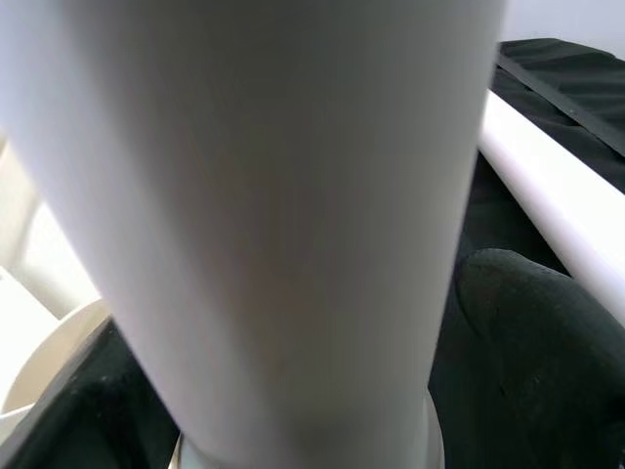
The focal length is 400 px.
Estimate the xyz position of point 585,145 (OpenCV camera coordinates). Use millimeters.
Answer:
(169, -53, 241)

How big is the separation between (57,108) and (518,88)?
1.167ft

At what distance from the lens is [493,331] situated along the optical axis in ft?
0.259

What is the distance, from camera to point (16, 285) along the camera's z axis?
0.657 feet

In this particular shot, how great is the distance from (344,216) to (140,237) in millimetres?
26

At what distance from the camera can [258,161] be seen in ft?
0.145

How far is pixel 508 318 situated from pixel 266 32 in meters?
0.067

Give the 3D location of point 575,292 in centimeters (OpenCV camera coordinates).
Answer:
(4.6, 1.1, 6.8)

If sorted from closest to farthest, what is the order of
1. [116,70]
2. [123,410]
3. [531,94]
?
[116,70], [123,410], [531,94]

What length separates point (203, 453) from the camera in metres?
0.070

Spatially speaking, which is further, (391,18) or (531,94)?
(531,94)

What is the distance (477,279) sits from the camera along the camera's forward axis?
86mm

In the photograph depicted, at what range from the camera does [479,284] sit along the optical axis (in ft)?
0.280

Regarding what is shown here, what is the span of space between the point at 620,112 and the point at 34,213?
0.398 metres

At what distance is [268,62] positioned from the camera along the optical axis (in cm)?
4.0

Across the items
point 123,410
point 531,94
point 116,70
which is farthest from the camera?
point 531,94

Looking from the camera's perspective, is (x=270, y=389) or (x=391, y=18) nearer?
(x=391, y=18)

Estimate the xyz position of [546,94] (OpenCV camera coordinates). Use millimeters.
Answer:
(183, -107, 305)

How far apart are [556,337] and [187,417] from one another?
64mm

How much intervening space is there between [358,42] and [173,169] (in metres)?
0.024

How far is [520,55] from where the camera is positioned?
389 millimetres

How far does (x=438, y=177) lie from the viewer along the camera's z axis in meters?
0.051

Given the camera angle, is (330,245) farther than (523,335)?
No
